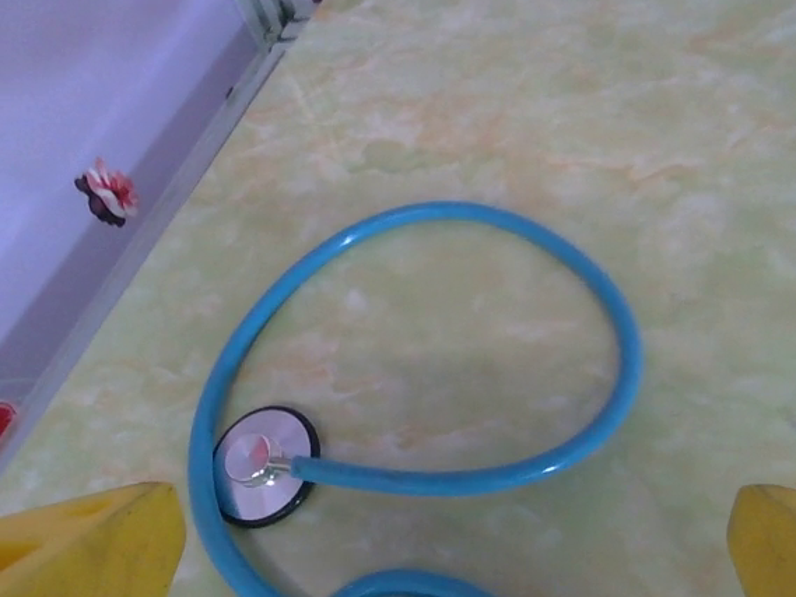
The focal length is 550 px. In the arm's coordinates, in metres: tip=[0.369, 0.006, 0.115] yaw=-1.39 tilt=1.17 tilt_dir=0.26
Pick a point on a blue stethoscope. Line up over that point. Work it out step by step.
Blue stethoscope: pixel (448, 211)
Spot straight below the gripper: (509, 587)
Offset right in the image ≈ -0.020 m
Offset up in the image ≈ 0.163 m
Image right, in the arm's axes = (cos(yaw), sin(yaw)) = (cos(-1.39), sin(-1.39)) = (0.180, -0.984)
Image up, in the arm's axes = (-sin(yaw), cos(yaw)) = (0.984, 0.180)
Move = offset right · image right + offset up · image up = -0.020 · (0.180, -0.984) + 0.163 · (0.984, 0.180) = (0.157, 0.049) m
Target = tip + move = (0.369, 0.006) + (0.157, 0.049) = (0.526, 0.055) m
Length of the move = √(0.157² + 0.049²) = 0.164 m
Already lined up (within 0.02 m)? 0.164 ≥ 0.02, so no
